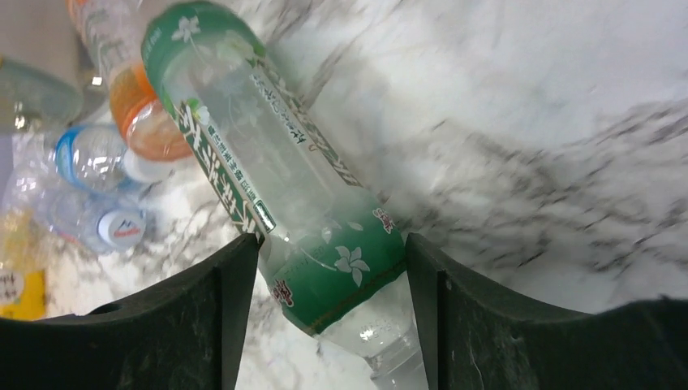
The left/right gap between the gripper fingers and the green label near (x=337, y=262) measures 0.003 m right.
